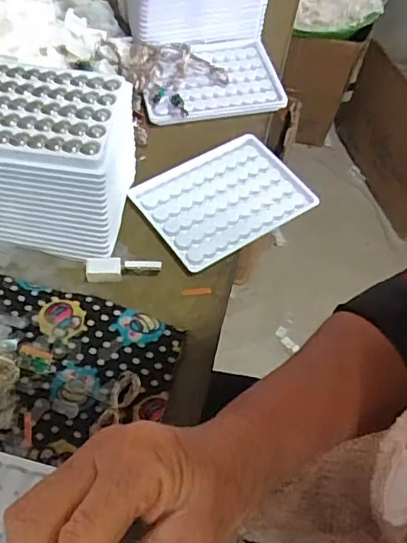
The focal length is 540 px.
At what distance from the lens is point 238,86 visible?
0.515 meters

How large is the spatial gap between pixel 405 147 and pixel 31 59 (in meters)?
1.114

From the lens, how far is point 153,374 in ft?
1.174

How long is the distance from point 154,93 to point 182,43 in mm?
63

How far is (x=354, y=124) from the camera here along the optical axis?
1.405 metres

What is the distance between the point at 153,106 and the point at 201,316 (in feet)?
0.699

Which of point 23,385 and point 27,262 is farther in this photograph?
point 27,262

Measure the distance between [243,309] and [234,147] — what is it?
75.0 cm

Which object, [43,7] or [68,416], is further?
[43,7]

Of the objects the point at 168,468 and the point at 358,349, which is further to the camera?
the point at 358,349

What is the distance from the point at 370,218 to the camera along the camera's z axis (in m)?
1.335

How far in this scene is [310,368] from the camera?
32.0 centimetres

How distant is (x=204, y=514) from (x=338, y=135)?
1.336 m

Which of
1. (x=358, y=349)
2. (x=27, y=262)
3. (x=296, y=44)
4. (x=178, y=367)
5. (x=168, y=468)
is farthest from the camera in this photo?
(x=296, y=44)

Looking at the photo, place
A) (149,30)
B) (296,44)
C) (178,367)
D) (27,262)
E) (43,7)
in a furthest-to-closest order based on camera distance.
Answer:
(296,44) → (149,30) → (43,7) → (27,262) → (178,367)

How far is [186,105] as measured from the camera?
49.1 centimetres

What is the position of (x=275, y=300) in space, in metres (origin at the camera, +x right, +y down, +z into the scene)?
(0.161, 0.065, 1.218)

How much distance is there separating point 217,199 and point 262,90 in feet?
0.457

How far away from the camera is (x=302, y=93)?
131.6 cm

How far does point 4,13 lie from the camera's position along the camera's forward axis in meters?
0.432

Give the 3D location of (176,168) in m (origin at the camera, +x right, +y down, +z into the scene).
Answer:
(-0.023, -0.086, 0.452)

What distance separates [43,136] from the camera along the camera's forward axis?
0.351m

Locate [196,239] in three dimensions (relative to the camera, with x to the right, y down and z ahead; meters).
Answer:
(-0.006, -0.025, 0.420)
